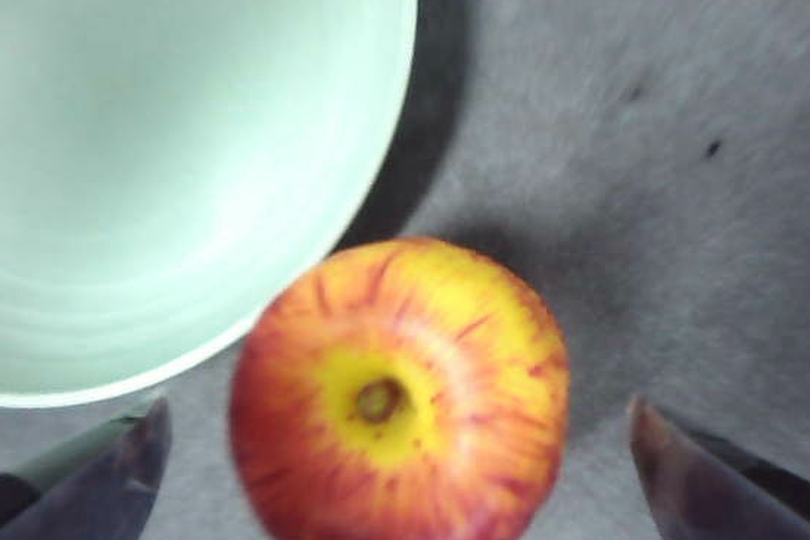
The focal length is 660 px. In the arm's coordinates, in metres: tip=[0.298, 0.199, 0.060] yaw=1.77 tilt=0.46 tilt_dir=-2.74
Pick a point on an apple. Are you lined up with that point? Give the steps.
Apple: at (396, 409)
Where the gripper would land: (404, 414)
Gap right in the image ~ -0.001 m
Gap up in the image ~ 0.002 m
Image right, in the arm's axes = (cos(yaw), sin(yaw)) = (cos(1.77), sin(1.77)) = (-0.198, 0.980)
Image up, in the arm's axes = (-sin(yaw), cos(yaw)) = (-0.980, -0.198)
Move = gap right * image right + gap up * image up = -0.001 * (-0.198, 0.980) + 0.002 * (-0.980, -0.198) = (-0.002, -0.001) m
Target = tip + move = (0.298, 0.199) + (-0.002, -0.001) = (0.296, 0.198) m
Length of the move = sqrt((-0.002)**2 + (-0.001)**2) = 0.002 m
Lined up (within 0.02 m)? 0.002 < 0.02, so yes
